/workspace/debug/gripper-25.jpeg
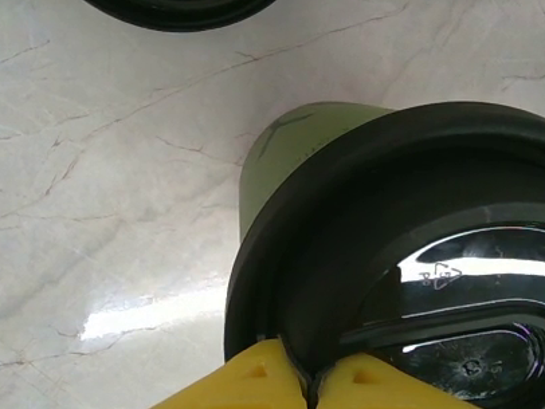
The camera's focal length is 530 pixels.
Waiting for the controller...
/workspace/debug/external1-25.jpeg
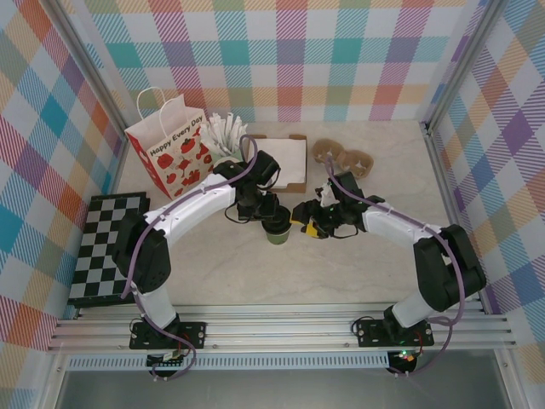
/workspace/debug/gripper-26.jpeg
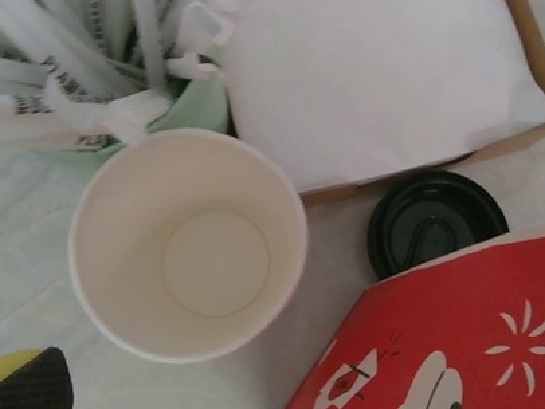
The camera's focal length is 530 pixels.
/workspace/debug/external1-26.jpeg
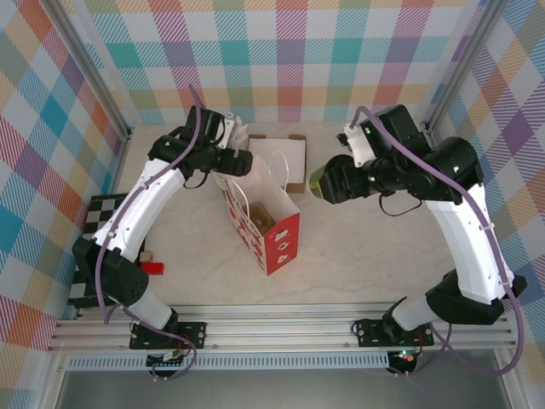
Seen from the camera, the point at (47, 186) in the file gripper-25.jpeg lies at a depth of 7.6 inches.
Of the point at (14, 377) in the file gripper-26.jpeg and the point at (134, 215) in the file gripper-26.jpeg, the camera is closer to the point at (14, 377) in the file gripper-26.jpeg.
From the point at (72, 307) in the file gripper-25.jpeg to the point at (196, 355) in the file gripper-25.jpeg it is 2.1 inches.
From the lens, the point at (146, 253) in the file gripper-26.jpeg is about 10.7 inches away.
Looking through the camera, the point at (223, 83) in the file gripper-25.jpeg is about 7.6 inches away.
